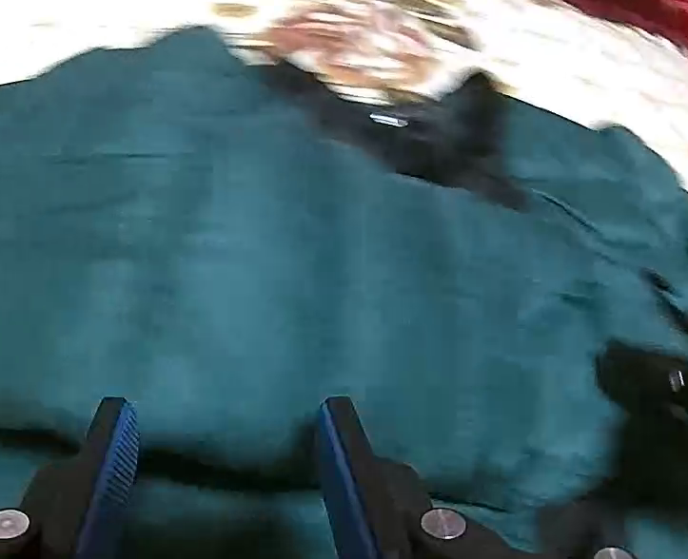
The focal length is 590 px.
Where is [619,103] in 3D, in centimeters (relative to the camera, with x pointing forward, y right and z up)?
(55.0, 29.8, 17.8)

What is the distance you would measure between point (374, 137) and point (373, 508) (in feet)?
0.826

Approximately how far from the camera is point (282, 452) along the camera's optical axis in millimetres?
149

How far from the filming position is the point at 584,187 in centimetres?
35.3

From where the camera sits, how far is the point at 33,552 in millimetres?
67

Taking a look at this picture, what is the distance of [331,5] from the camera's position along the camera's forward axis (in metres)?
0.508

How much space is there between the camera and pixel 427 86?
1.458 ft

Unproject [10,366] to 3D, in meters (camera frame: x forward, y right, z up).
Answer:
(0.147, -0.094, -0.026)

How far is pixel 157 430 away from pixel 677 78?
83.8 centimetres

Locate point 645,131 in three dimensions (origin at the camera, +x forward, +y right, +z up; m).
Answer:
(0.522, 0.310, 0.142)

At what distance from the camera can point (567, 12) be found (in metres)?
0.730

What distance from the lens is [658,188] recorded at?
0.368 m

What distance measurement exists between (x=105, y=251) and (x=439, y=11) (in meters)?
0.515

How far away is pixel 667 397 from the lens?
0.174m

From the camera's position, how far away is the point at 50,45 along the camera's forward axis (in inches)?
14.34
